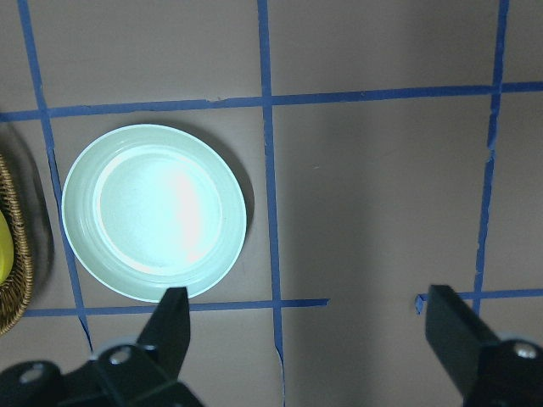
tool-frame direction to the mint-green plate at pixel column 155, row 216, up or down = down
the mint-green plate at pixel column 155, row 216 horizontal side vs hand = left
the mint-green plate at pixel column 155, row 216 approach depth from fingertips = 28.1 centimeters
